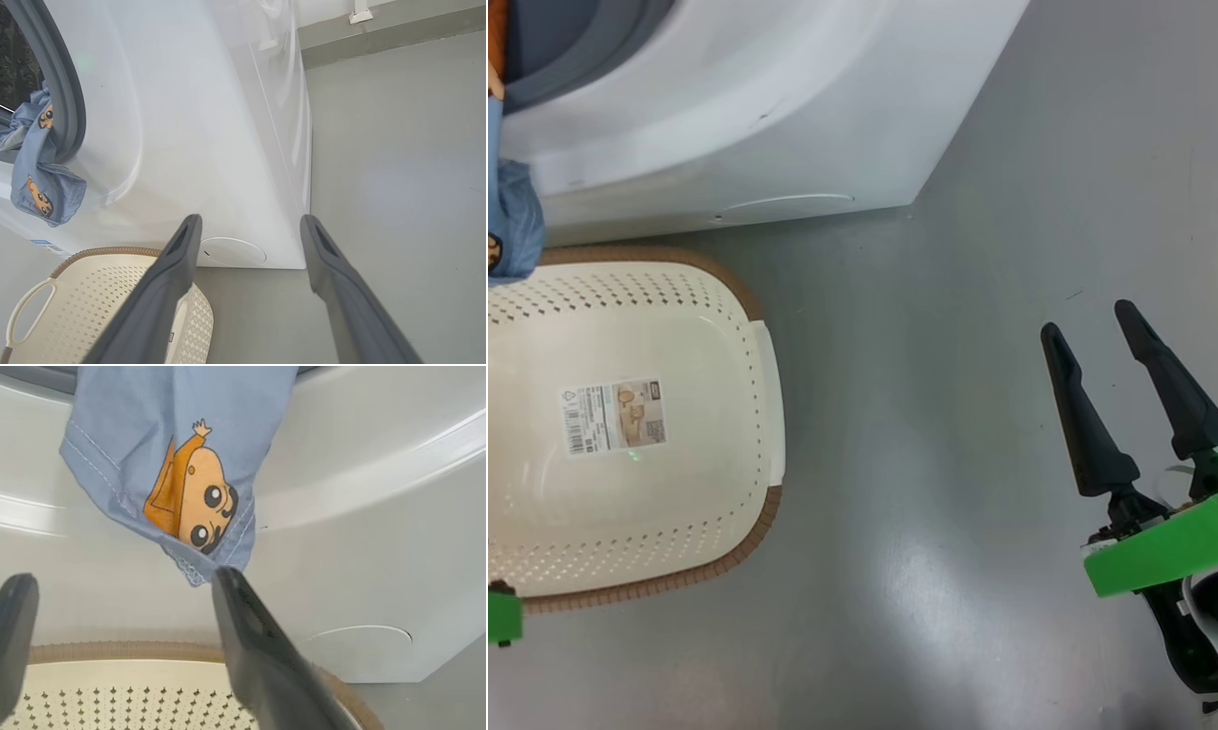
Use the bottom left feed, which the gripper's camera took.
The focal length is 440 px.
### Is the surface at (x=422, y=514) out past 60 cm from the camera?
no

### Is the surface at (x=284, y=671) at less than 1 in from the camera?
no

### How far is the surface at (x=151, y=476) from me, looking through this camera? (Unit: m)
about 0.161 m

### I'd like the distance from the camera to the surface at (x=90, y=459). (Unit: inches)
about 5.9 in

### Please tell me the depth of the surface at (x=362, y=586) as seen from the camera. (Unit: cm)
about 31.0 cm

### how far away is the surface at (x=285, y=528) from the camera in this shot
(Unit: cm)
about 25.0 cm

